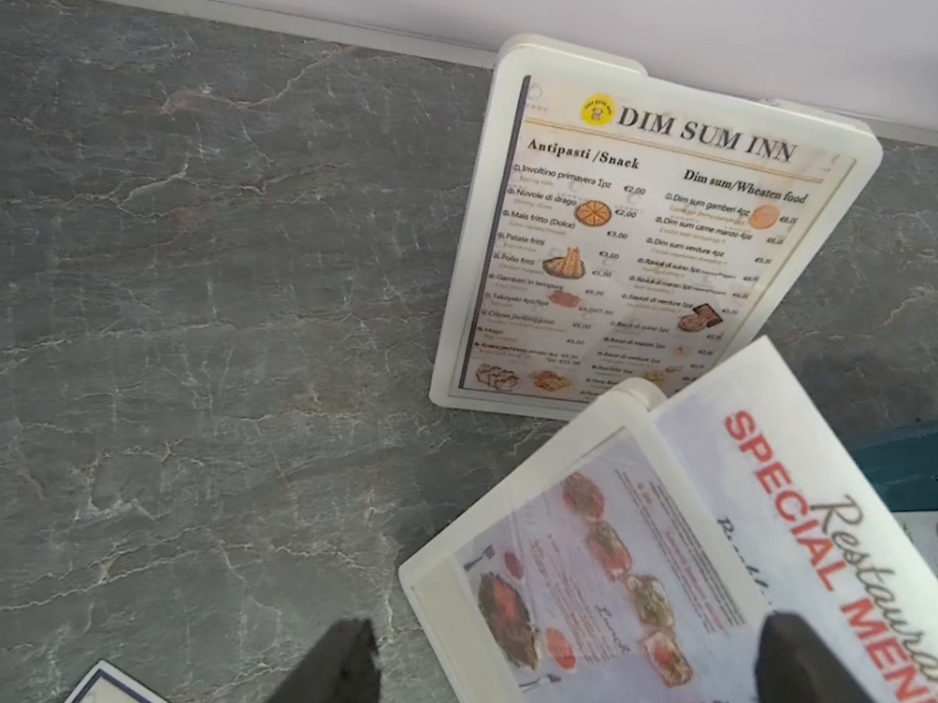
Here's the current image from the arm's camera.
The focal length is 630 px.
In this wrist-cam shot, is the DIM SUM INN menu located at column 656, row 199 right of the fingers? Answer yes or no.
Yes.

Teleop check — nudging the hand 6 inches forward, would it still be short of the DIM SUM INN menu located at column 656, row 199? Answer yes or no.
Yes.

